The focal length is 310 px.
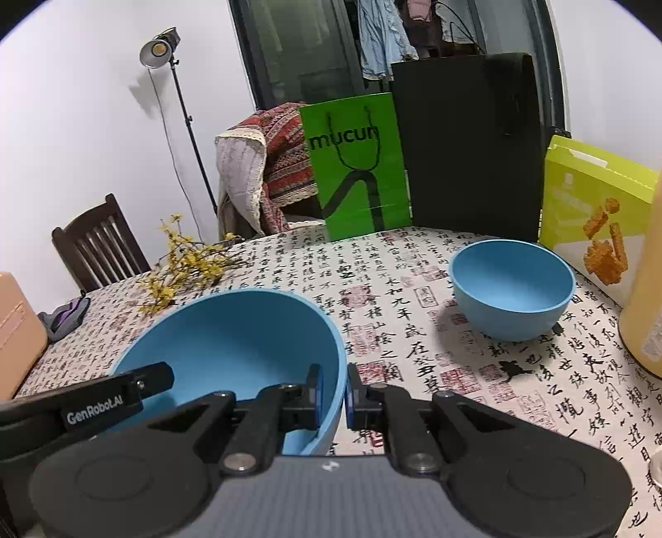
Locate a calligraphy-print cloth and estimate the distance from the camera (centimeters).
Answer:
[414, 331], 36.8 centimeters

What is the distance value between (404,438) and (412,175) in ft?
1.871

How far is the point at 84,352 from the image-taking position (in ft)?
1.592

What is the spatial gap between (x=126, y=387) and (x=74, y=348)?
60.0 cm

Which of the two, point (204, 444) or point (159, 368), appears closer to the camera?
point (204, 444)

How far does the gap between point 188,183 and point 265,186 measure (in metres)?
0.988

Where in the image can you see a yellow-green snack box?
[596,207]

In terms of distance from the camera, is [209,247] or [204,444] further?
[209,247]

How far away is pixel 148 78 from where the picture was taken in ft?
4.215

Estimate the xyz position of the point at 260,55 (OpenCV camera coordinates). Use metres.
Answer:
(-0.465, -1.572, 1.487)

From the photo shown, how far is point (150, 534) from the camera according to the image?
0.031m

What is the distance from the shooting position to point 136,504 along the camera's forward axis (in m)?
0.037

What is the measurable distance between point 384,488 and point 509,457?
29 millimetres

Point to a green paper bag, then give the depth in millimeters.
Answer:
(360, 166), 542 millimeters

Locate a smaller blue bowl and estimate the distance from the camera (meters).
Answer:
(513,286), 0.363 meters

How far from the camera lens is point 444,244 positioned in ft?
1.729

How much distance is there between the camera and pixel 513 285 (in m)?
0.363

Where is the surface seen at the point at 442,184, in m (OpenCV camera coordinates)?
(0.208, -0.214, 0.525)

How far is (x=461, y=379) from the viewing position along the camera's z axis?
11.52 inches

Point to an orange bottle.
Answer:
(646, 311)

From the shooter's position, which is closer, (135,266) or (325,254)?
(325,254)

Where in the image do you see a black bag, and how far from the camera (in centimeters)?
(468,141), 44.5 centimeters

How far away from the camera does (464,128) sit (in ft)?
1.430
